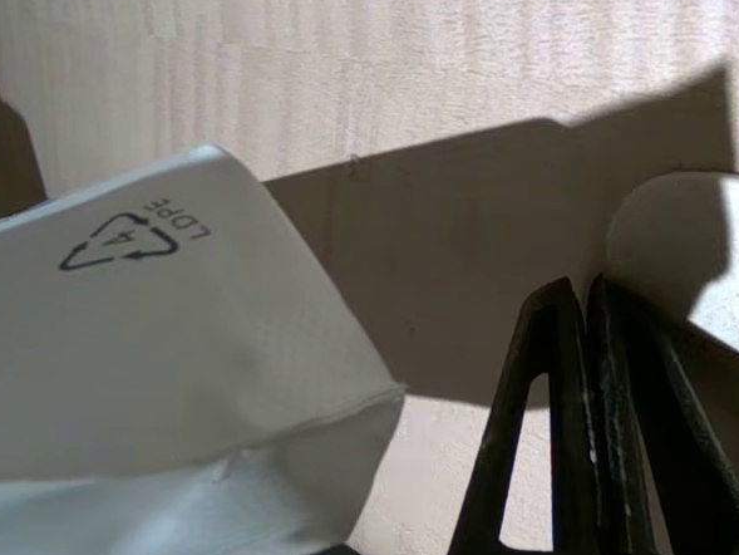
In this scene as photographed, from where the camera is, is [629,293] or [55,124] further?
[55,124]

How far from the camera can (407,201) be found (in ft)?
0.500

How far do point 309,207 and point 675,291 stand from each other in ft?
0.292

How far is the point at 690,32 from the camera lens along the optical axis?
10.1cm

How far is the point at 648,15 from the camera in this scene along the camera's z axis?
0.348ft

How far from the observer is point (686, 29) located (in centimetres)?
10.2

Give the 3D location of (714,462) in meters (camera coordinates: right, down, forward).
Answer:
(0.038, 0.020, 0.083)

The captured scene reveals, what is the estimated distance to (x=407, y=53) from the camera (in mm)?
145

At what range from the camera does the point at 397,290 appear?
0.524ft

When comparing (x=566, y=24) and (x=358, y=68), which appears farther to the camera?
(x=358, y=68)

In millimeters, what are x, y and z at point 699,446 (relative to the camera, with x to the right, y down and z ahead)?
(37, 19, 86)

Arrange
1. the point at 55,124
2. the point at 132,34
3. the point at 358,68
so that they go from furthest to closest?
the point at 55,124 > the point at 132,34 > the point at 358,68

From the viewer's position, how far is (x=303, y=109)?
172 millimetres

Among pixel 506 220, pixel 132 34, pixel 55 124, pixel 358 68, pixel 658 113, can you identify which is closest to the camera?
pixel 658 113

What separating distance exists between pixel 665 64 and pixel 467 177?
0.138ft

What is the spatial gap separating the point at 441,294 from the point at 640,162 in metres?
0.050

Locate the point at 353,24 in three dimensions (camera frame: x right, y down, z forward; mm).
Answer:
(-2, -46, 154)

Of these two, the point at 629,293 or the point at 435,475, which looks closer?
the point at 629,293

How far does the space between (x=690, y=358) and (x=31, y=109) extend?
0.244 meters

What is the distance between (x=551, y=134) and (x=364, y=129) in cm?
4.5

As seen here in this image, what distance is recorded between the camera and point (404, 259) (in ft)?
0.513

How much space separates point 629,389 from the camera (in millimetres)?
99

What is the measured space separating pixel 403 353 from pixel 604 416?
0.229ft
